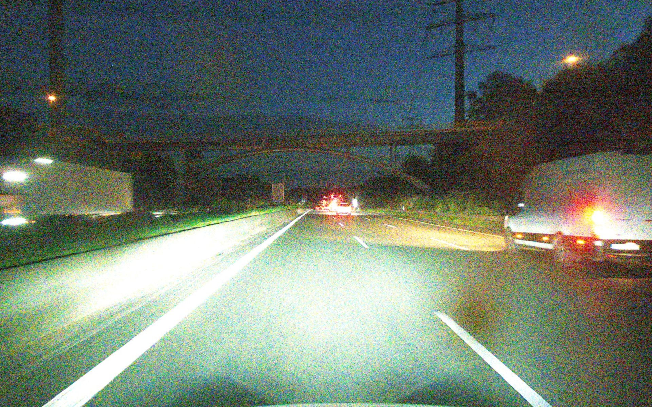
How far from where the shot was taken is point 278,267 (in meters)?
12.9

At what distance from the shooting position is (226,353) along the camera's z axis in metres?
5.57

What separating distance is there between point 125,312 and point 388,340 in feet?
12.1

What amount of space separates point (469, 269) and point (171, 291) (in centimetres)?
703

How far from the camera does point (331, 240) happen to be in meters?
22.0

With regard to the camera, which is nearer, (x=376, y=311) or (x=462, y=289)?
(x=376, y=311)

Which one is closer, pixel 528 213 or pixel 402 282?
pixel 402 282

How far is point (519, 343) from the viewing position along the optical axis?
6083mm

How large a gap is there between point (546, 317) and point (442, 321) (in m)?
1.56

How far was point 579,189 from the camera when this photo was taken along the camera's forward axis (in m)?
13.2

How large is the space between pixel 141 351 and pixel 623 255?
9857mm

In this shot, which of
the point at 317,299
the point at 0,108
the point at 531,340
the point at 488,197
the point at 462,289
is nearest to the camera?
the point at 531,340

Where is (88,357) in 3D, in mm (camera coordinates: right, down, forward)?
(-2401, 1484, 5420)

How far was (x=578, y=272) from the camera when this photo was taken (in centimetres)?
1280

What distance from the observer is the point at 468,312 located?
7.81 m

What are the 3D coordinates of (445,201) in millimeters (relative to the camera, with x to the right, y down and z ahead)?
(13071, 105, 62728)

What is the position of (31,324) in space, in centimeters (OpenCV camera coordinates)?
(-316, 125, 578)

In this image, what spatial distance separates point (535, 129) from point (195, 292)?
37.6 meters

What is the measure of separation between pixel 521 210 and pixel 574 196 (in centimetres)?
305

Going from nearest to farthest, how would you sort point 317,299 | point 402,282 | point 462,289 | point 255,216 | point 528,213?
1. point 317,299
2. point 462,289
3. point 402,282
4. point 528,213
5. point 255,216

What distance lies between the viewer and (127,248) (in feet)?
29.9

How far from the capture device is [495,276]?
11.7m

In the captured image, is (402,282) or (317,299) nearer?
(317,299)
